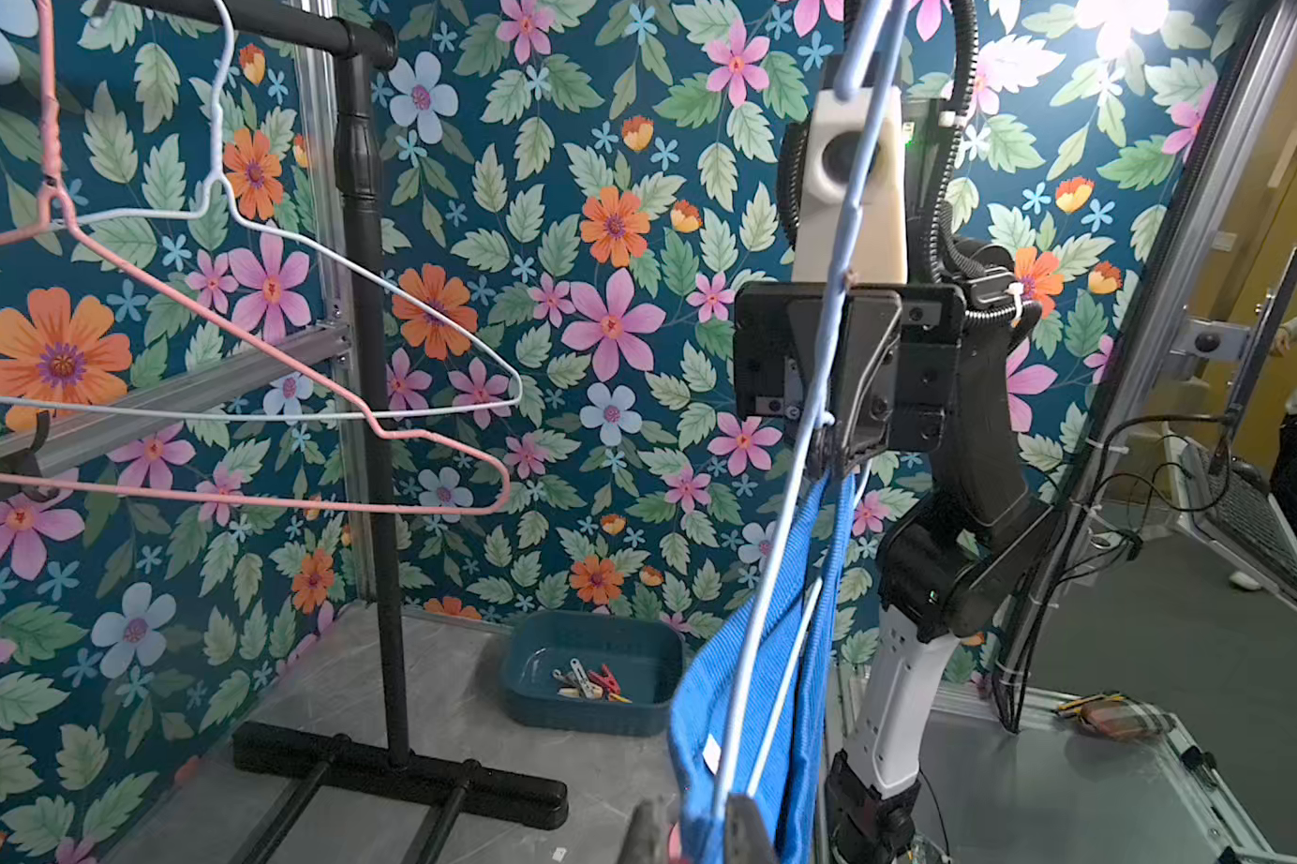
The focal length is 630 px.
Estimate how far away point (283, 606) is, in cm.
87.3
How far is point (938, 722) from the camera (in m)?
0.96
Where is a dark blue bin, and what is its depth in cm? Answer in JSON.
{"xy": [559, 635], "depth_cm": 97.4}
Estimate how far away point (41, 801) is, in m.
0.58
